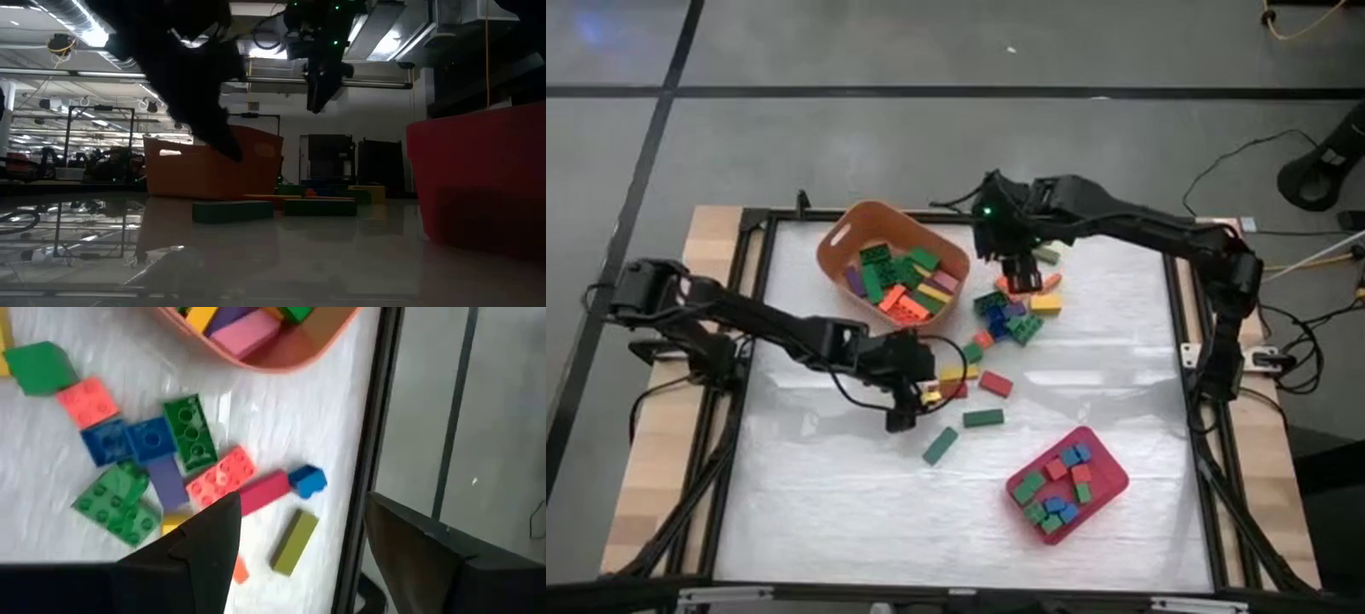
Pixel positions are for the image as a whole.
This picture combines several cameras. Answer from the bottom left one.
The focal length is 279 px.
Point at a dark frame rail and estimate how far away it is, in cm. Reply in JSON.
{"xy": [371, 435], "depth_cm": 31.9}
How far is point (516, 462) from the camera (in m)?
1.76
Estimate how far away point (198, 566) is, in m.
0.06
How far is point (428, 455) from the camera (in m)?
1.49
